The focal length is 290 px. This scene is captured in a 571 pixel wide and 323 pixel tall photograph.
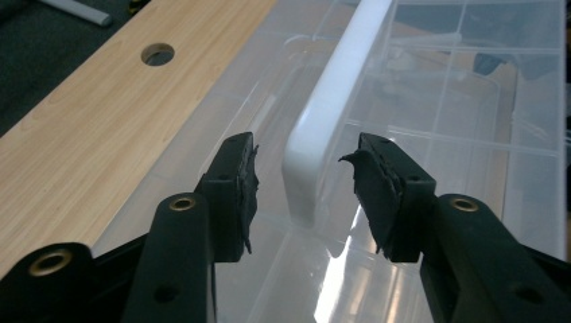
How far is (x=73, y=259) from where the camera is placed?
60 millimetres

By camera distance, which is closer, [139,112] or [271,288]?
[271,288]

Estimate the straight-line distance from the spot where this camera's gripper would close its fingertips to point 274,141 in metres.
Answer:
0.27

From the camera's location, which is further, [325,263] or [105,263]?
[325,263]

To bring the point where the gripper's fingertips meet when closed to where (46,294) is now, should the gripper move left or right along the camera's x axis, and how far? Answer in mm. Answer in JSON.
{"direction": "left", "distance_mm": 48}

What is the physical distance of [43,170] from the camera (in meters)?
0.35

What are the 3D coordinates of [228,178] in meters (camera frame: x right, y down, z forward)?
(-0.016, 0.005, 0.081)

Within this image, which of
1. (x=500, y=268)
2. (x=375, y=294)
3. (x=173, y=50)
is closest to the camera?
(x=500, y=268)

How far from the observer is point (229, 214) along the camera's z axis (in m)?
0.08

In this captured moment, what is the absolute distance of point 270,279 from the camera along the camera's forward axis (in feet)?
0.98

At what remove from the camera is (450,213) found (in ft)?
0.23

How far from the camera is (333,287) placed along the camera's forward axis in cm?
29.5

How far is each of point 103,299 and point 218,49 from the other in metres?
0.45

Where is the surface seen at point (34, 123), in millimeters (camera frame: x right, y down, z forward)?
(-325, -50, 375)

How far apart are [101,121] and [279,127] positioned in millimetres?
233

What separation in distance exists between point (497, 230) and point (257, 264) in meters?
0.27

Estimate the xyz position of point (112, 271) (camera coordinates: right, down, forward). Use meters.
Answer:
(-0.040, 0.025, 0.067)

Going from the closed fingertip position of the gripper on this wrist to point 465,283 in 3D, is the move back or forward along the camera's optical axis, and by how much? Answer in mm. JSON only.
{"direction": "back", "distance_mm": 50}

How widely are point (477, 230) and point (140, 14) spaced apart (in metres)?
0.57

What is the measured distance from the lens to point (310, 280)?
0.978 feet

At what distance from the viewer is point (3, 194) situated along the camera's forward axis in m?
0.33

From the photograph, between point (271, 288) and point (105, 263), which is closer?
point (105, 263)

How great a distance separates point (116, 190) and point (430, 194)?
0.35 meters

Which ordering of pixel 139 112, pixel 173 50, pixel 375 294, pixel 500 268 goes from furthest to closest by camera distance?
pixel 173 50 → pixel 139 112 → pixel 375 294 → pixel 500 268

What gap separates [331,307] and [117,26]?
1.61m

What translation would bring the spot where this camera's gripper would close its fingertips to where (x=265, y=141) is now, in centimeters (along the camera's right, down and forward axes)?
(-3.0, -2.1, 26.9)

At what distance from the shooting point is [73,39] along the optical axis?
1340 millimetres
